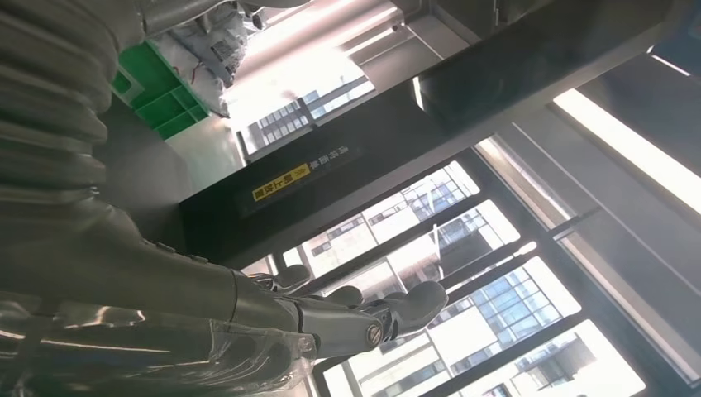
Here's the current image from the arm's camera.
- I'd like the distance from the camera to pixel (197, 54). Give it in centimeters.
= 63.6
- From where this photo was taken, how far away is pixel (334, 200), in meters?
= 0.463
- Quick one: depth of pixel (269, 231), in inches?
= 18.3
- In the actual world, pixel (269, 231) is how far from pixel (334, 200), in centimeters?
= 9.3
